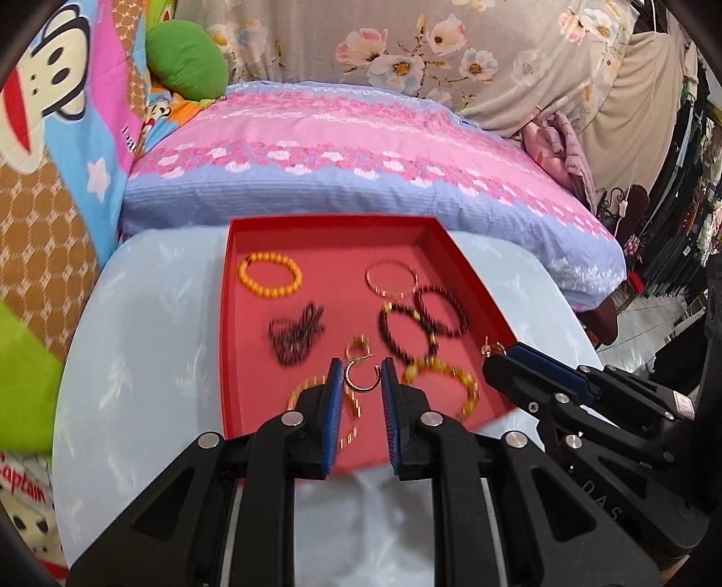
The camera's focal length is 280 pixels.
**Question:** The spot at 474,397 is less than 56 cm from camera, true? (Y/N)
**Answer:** Y

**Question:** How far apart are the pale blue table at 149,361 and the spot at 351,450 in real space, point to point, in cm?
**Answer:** 19 cm

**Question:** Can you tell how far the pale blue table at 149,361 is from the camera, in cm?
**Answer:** 19 cm

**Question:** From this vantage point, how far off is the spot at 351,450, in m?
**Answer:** 0.18 m

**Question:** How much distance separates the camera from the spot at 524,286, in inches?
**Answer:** 14 in

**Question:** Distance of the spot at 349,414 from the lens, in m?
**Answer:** 0.20 m

